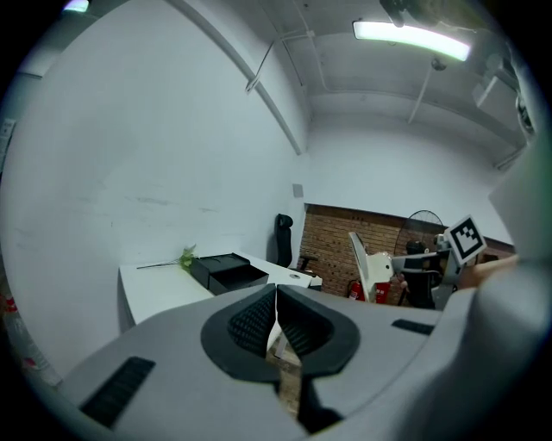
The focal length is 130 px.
Input: Estimate the distance between the camera and the container at (225,272).
Output: 0.52 m
Input: what depth is the surface at (285,262) at
Output: 1.61 m
Input: Find the distance between the surface at (341,119) and the camera.
Output: 1.85 m
Input: How much more remote from the camera is the surface at (377,132) than the surface at (228,161)?
Output: 0.78 m
Input: Determine whether the surface at (342,307) or the surface at (386,230) is closer to the camera.
Output: The surface at (342,307)
Input: What is the depth value of the surface at (304,152)?
Output: 1.95 m
Input: Let me check the distance from the container at (225,272) to the surface at (386,230).
Output: 2.21 m
